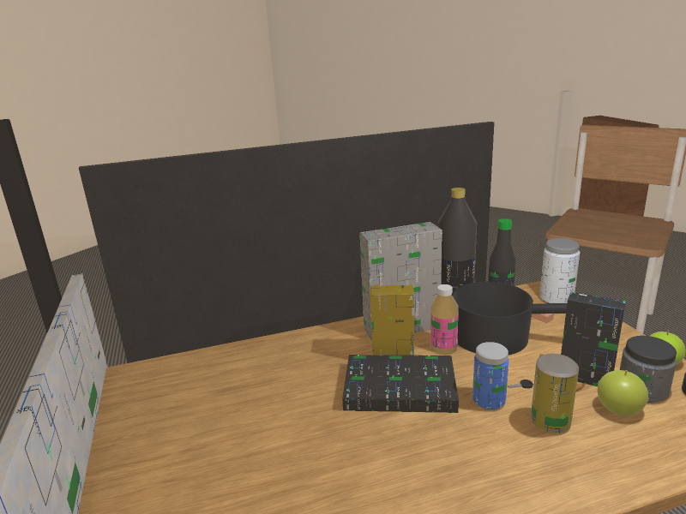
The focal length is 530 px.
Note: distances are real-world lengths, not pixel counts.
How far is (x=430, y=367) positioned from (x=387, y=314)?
0.134m

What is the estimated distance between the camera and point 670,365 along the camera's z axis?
36.47 inches

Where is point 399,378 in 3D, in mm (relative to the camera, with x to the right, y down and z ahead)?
(108, 234, 1019)

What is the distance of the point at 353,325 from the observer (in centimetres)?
127.0

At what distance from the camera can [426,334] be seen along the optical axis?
3.979 ft

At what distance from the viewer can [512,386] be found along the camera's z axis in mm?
1016

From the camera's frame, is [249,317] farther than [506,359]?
Yes

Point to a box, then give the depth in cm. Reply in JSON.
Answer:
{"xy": [393, 319], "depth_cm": 106.6}

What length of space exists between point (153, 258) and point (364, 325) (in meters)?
0.627

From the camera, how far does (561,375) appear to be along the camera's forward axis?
0.849 m

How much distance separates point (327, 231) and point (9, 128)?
1.283 meters

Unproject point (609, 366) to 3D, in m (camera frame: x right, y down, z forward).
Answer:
(0.492, 0.202, 0.979)

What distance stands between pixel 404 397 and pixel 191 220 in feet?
2.615

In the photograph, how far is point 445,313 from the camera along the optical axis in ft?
3.588

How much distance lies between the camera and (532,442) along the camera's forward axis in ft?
2.892

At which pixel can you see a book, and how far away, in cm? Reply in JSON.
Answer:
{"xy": [400, 384], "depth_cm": 100.2}

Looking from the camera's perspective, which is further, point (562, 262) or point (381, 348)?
point (562, 262)

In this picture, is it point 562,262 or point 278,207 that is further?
point 278,207

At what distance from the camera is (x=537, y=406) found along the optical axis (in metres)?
0.896

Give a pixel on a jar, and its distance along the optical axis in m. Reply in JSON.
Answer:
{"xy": [559, 270], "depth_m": 1.263}
